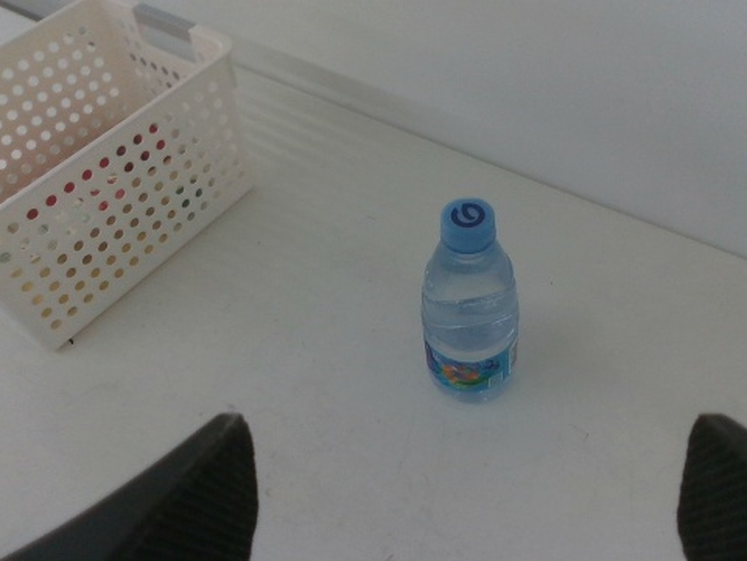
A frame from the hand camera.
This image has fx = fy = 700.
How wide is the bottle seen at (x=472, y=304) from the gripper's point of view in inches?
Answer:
2.4
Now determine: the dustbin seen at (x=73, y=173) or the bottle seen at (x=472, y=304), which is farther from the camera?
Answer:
dustbin
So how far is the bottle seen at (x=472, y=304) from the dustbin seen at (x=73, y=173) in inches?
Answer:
11.5
